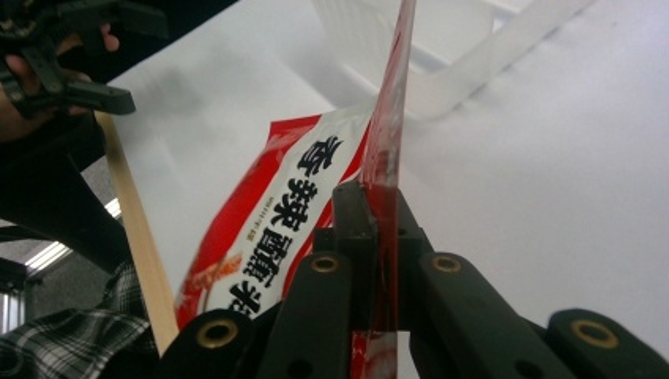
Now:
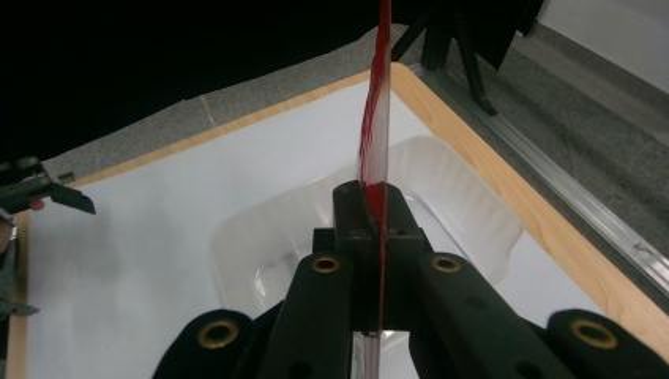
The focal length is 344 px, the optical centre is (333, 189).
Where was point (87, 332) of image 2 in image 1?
[186, 153]
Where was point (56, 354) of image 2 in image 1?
[162, 176]
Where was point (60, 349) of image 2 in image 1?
[165, 172]
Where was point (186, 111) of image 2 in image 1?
hidden
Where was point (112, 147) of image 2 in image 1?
hidden
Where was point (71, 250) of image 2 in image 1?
[151, 105]
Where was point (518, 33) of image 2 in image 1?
out of view
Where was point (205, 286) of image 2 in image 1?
[294, 84]
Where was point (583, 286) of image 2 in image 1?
out of view
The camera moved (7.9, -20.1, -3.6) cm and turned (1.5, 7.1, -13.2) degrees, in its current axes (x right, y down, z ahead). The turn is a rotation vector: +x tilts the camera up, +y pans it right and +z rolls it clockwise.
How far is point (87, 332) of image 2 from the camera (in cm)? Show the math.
In image 1: (186, 153)
Lens distortion: small
Corrected for the turn = (186, 153) rotated by (-1.5, -7.1, 13.2) degrees = (146, 121)
Shift in y = 121 - 332 = -211 px
Pixels from centre = 121 - 189 = -68 px
Depth = (focal length * move down - pixels from centre * move ahead) / shift = (344 * (-20.1) - (-68) * (-3.6)) / (-211) = (-6914.4 - 244.8) / (-211) = -7159.2 / (-211) = 33.9 cm
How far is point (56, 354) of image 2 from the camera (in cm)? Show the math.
In image 1: (162, 176)
Lens distortion: small
Corrected for the turn = (162, 176) rotated by (-1.5, -7.1, 13.2) degrees = (113, 138)
Shift in y = 138 - 354 = -216 px
Pixels from centre = 138 - 189 = -51 px
Depth = (focal length * move down - pixels from centre * move ahead) / shift = (344 * (-20.1) - (-51) * (-3.6)) / (-216) = (-6914.4 - 183.6) / (-216) = -7098 / (-216) = 32.9 cm
